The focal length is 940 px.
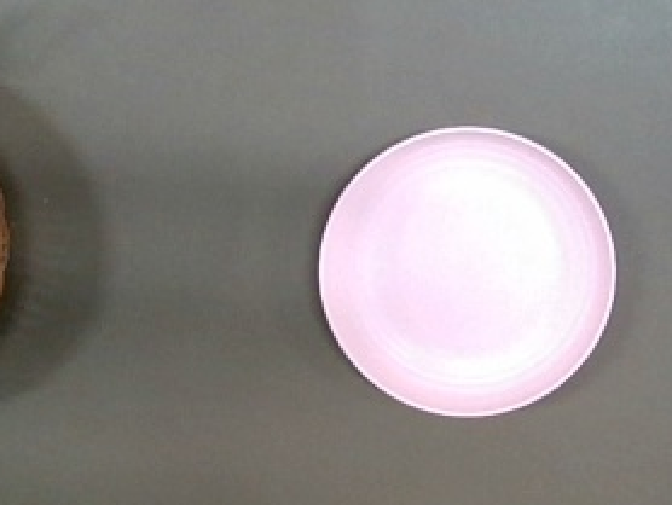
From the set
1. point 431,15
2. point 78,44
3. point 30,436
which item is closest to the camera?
point 431,15

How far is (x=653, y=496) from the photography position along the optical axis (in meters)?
0.65

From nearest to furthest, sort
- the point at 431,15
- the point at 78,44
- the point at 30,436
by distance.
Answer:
the point at 431,15 → the point at 78,44 → the point at 30,436

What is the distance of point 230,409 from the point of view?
2.254 ft

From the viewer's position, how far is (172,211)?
66.5cm

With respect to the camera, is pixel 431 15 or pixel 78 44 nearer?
pixel 431 15

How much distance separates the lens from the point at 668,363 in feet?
2.07

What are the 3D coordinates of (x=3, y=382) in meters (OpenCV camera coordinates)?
(-0.234, 0.092, 0.710)

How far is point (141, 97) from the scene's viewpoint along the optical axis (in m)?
0.65

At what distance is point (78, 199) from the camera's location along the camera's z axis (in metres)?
0.67

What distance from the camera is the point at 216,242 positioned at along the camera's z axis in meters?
0.66

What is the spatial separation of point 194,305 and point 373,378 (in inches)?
5.38

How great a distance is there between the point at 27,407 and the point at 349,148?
300 mm

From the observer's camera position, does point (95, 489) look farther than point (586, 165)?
Yes

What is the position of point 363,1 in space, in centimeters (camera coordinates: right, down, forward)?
(1.9, -16.6, 61.6)

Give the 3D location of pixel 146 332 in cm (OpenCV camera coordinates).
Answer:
(-13.1, 5.5, 68.6)

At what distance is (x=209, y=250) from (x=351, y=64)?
16.2 centimetres

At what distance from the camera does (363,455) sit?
26.71 inches

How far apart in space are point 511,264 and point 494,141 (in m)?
0.09

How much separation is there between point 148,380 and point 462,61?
1.036 ft

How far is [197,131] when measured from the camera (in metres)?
0.65

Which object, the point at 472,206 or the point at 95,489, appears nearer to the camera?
the point at 472,206

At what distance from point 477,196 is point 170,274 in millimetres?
221
